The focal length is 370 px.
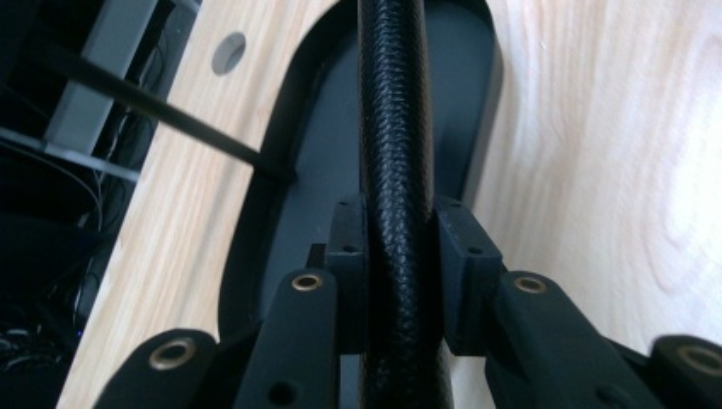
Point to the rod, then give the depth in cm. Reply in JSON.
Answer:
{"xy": [392, 103], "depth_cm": 10.5}

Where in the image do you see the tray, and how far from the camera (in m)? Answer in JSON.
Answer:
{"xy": [319, 171], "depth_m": 0.279}

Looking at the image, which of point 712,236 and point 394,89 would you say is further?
point 712,236

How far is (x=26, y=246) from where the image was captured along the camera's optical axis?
125.5 centimetres

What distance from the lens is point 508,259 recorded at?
0.20 m

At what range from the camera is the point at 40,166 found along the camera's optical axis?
1.46m

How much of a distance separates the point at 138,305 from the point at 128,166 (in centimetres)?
154.3

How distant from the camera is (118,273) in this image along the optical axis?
1.233 ft

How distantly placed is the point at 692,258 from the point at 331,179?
0.20m

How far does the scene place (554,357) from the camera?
5.4 centimetres

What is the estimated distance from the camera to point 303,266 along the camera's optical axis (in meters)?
0.26

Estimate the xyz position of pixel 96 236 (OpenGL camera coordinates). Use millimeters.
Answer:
(-968, -114, -1339)

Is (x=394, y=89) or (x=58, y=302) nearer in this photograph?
(x=394, y=89)

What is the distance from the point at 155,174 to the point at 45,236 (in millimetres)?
1235

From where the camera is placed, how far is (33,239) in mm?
1243

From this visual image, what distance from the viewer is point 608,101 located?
195 millimetres

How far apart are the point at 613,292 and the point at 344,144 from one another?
0.19 m

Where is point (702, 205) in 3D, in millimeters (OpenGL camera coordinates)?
(154, 0, -165)

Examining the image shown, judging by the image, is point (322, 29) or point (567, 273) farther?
point (322, 29)
